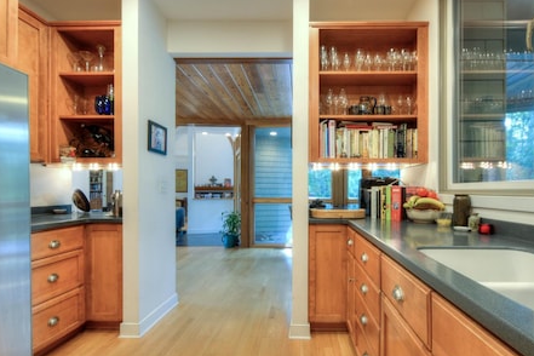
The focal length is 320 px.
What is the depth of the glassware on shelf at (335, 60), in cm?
256.2
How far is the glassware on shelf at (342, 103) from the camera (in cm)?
264.5
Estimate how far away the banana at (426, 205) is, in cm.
210.2
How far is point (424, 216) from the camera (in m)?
2.109
